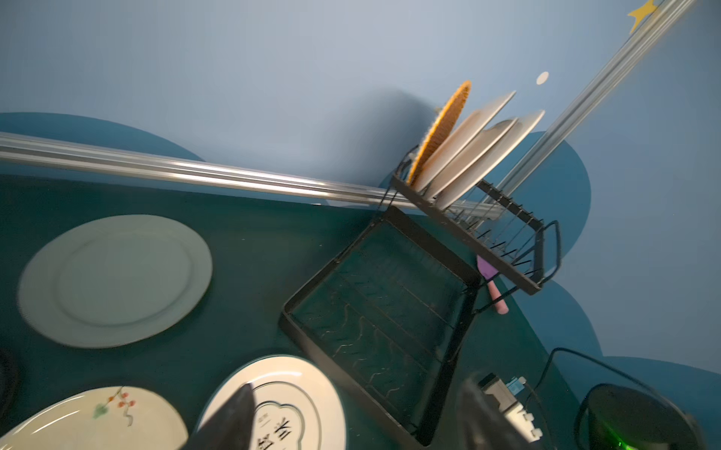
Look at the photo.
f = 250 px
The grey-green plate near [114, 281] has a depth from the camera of 15.0 inches.
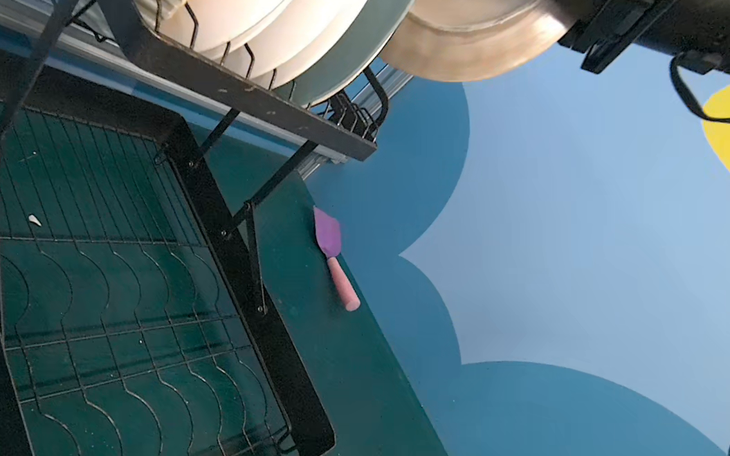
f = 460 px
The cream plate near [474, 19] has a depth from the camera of 12.8 inches.
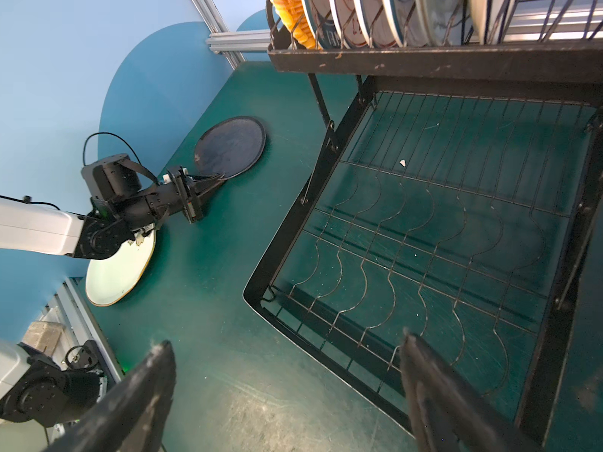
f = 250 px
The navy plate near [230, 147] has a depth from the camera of 22.3 inches.
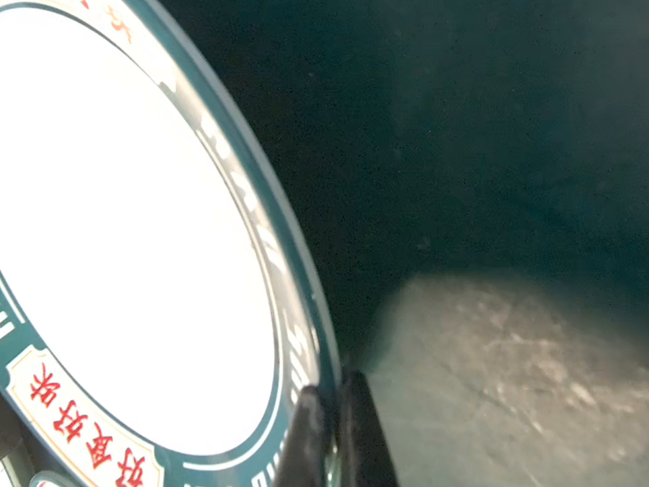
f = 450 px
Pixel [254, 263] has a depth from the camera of 4.7 inches.
